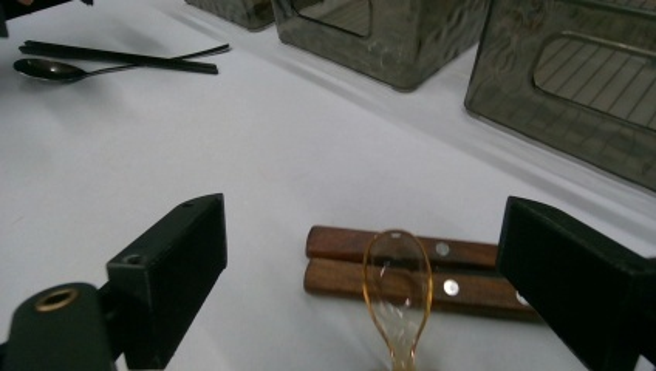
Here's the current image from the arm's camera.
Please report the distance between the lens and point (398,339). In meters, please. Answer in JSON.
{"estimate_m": 0.132}
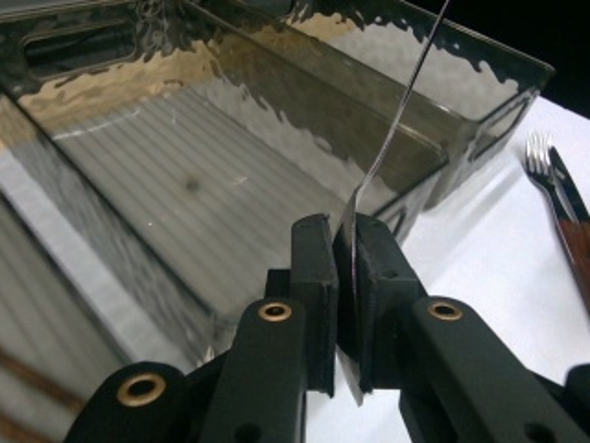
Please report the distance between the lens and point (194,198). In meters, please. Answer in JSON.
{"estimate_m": 0.268}
